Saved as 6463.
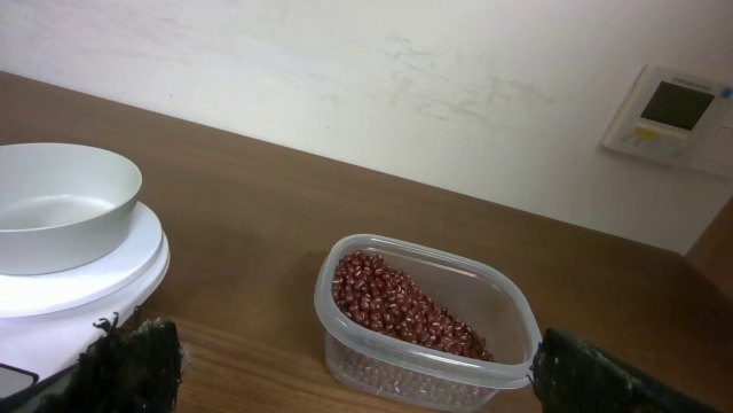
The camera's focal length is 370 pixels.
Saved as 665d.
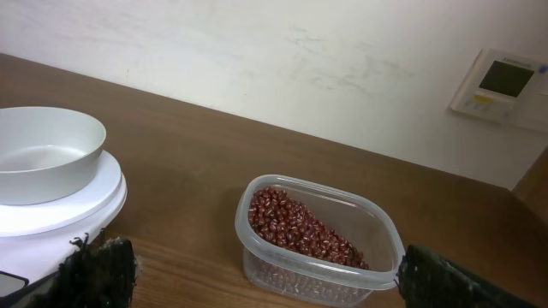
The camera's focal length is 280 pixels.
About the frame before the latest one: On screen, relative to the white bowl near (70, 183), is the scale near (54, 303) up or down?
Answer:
down
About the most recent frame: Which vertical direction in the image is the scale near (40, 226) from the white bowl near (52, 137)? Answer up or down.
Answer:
down
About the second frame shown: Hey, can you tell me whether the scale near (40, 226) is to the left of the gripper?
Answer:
Yes.
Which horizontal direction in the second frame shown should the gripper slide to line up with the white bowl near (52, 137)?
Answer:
left
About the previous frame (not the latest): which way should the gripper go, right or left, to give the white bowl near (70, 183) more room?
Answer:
right
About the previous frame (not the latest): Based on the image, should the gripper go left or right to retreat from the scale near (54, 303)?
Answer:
right
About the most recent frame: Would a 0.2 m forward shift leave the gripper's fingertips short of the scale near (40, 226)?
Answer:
No.
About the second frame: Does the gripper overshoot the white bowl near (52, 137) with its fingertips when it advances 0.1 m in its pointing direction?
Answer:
No.
